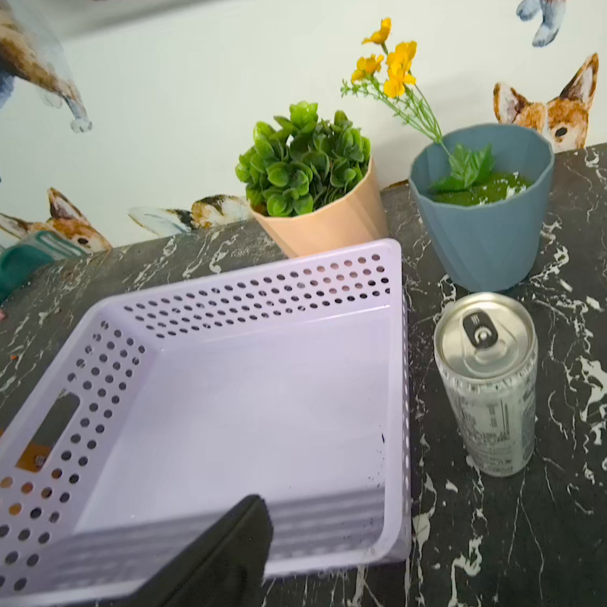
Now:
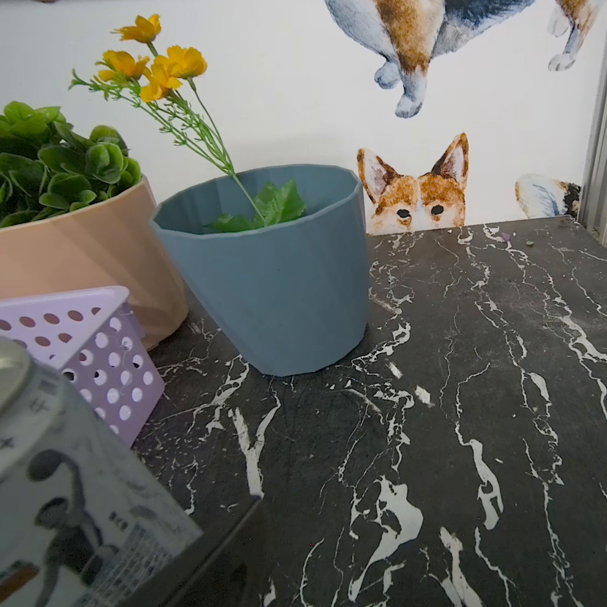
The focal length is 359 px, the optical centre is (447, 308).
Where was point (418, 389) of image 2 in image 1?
[588, 299]
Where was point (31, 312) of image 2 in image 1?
[337, 260]
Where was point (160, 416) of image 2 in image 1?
[412, 322]
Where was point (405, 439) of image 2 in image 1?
[589, 333]
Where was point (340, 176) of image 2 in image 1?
[516, 132]
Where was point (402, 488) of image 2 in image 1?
[596, 363]
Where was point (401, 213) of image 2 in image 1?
hidden
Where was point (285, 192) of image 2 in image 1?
[482, 153]
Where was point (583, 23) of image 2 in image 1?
out of view
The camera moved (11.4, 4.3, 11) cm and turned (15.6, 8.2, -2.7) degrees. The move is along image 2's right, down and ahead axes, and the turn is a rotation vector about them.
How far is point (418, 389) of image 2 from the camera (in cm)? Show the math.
Match in image 1: (588, 299)
Lens distortion: small
Without the rotation = (588, 299) rotated by (-15.6, -8.2, 2.7) degrees = (533, 402)
Parallax in x = 533 − 418 = 115 px
Pixels from centre = 533 − 447 = 86 px
Depth = (focal length × move right − pixels from centre × move ahead) / parallax = (359 × 11.4 − 86 × 11) / 115 = (4092.6 − 946) / 115 = 3146.6 / 115 = 27.4 cm
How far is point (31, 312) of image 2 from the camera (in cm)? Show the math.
Match in image 1: (337, 260)
Lens distortion: small
Without the rotation = (337, 260) rotated by (-15.6, -8.2, 2.7) degrees = (278, 352)
Parallax in x = 278 − 31 = 247 px
Pixels from centre = 278 − 447 = -169 px
Depth = (focal length × move right − pixels from centre × move ahead) / parallax = (359 × 11.4 − (-169) × 11) / 247 = (4092.6 − (-1859)) / 247 = 5951.6 / 247 = 24.1 cm
